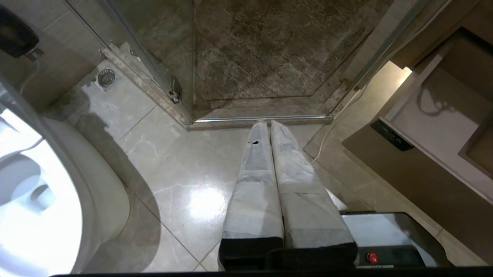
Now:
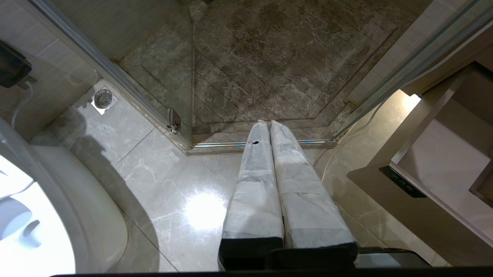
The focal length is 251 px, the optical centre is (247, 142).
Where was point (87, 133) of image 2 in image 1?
[90, 110]
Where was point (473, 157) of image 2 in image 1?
[462, 125]
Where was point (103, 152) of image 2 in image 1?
[106, 128]
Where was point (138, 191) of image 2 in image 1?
[140, 165]
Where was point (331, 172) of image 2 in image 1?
[327, 146]
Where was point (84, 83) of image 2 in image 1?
[88, 62]
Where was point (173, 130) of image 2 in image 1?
[175, 98]
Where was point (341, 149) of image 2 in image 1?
[337, 124]
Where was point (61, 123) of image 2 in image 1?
[65, 101]
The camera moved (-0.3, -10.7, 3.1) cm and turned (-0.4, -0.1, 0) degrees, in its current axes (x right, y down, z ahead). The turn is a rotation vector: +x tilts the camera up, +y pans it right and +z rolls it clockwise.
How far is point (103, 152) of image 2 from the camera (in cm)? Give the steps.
In image 1: (106, 128)
Lens distortion: small
With the camera's turn undone = (106, 128) rotated by (0.4, 0.1, 0) degrees = (107, 126)
Shift in y = 126 - 152 = -26 px
Pixels from centre = 126 - 142 = -16 px
Depth = (focal length * move down - pixels from centre * move ahead) / shift = (251 * (-10.7) - (-16) * 3.1) / (-26) = (-2685.7 - (-49.6)) / (-26) = -2636.1 / (-26) = 101.4 cm
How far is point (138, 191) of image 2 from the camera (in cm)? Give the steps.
In image 1: (140, 165)
Lens distortion: small
With the camera's turn undone = (140, 165) rotated by (0.4, 0.1, 0) degrees = (141, 163)
Shift in y = 163 - 191 = -28 px
Pixels from centre = 163 - 142 = 21 px
Depth = (focal length * move down - pixels from centre * move ahead) / shift = (251 * (-10.7) - 21 * 3.1) / (-28) = (-2685.7 - 65.1) / (-28) = -2750.8 / (-28) = 98.2 cm
